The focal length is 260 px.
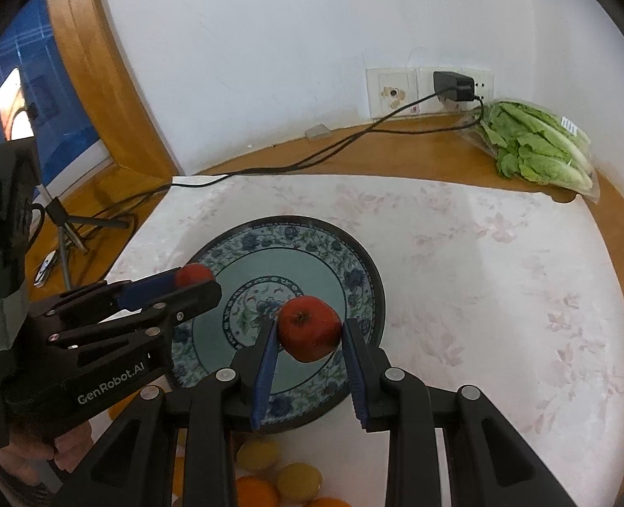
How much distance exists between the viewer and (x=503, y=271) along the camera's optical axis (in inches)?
6.57

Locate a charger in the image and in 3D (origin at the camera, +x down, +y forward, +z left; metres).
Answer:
(453, 85), at (-0.250, 0.275, -0.208)

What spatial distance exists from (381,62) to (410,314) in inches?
14.37

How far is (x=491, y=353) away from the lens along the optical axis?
0.434 ft

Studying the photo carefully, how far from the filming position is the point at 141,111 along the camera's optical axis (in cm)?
27.6

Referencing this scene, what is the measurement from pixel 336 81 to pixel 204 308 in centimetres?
35.9

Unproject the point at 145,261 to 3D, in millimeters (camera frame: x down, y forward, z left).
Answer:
(8, 260, 200)

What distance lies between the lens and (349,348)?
0.300 ft

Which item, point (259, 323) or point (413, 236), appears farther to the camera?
point (413, 236)

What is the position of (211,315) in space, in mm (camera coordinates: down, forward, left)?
(50, 191, 81)

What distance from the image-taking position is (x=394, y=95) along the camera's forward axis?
34.1cm

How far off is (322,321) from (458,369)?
10.5 centimetres

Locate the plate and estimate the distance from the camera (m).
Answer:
[345, 252], 0.196 m

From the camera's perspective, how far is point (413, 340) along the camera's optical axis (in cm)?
15.4

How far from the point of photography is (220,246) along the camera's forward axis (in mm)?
225

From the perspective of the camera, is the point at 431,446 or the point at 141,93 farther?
the point at 141,93

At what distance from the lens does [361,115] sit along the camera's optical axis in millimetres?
369

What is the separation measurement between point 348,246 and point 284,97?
276 mm

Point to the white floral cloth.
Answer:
[498,293]
